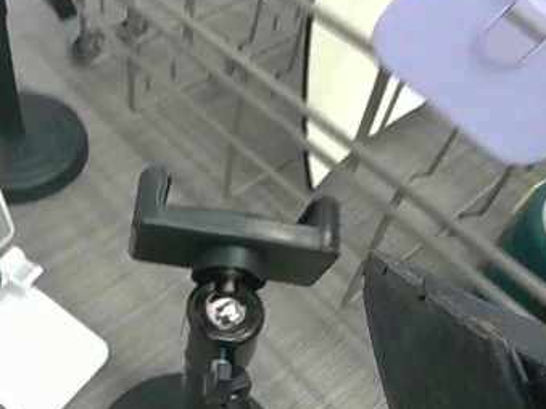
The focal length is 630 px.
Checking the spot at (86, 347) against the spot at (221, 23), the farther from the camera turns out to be the spot at (221, 23).
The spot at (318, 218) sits 22.4 cm from the camera.
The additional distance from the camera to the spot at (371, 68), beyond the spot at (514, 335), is 32.6 cm.
